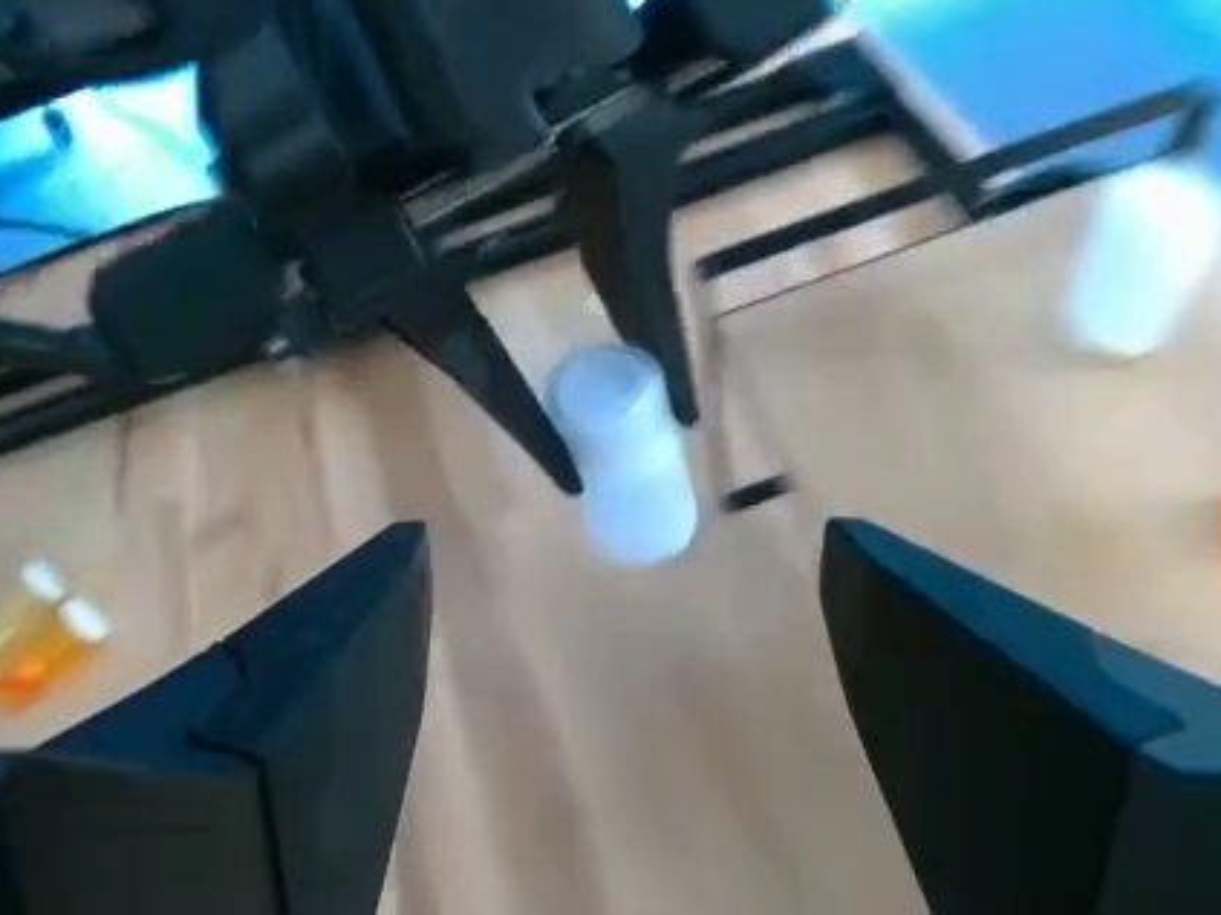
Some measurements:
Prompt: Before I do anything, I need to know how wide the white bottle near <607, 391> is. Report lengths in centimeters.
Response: ~2.8 cm

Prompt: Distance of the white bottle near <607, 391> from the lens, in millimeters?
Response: ~239 mm

